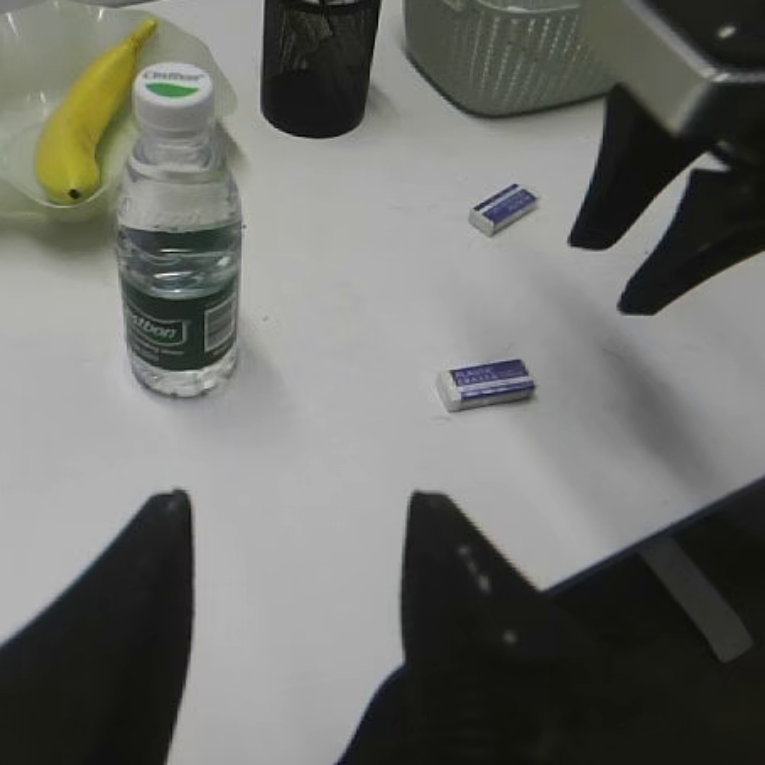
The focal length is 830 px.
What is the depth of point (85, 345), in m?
0.450
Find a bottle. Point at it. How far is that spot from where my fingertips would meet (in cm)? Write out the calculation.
Where the fingertips would meet: at (298, 572), depth ≈ 12.0 cm
Bottle: at (179, 206), depth ≈ 34.4 cm
Ahead = object depth − fingertip depth = 34.4 − 12.0 = 22.4 cm
Right of the fingertips ≈ -4.4 cm
Down from the fingertips ≈ -8.5 cm
Total distance = √(ahead² + right² + down²) = √(22.4² + (-4.4)² + (-8.5)²) = 24.4 cm
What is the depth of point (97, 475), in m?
0.397
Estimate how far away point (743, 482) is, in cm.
41.6
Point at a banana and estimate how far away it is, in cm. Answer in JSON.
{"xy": [66, 166], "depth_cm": 46.1}
